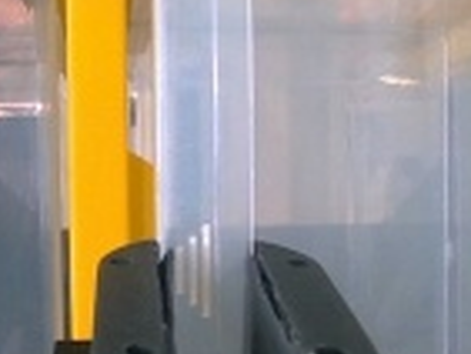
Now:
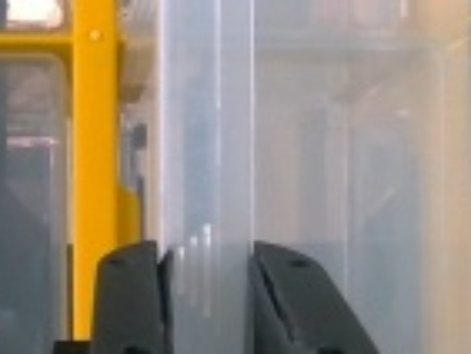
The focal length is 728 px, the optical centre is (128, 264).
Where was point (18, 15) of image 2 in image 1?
out of view
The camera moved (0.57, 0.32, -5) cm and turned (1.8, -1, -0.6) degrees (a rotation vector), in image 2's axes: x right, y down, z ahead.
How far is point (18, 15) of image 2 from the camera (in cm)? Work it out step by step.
Match in image 1: out of view, so can't triangulate
Depth ≈ 19.8 cm
